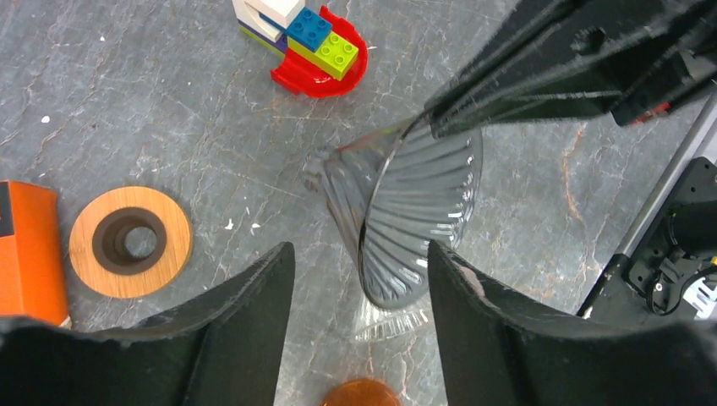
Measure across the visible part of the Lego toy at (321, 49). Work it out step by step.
Actual size ~ 3.5 cm
Edge pixels: (313, 62), (333, 32)
Size in the image = sqrt((333 - 313)**2 + (62 - 32)**2) = 36 px
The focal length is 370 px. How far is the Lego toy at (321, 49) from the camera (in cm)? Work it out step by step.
Distance = focal length * actual size / size in the image = 370 * 3.5 / 36 = 36.0 cm
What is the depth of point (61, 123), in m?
0.352
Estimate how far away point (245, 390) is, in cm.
8.6
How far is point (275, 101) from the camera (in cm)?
39.0
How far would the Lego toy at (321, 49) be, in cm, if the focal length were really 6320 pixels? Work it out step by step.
Distance = focal length * actual size / size in the image = 6320 * 3.5 / 36 = 614.4 cm
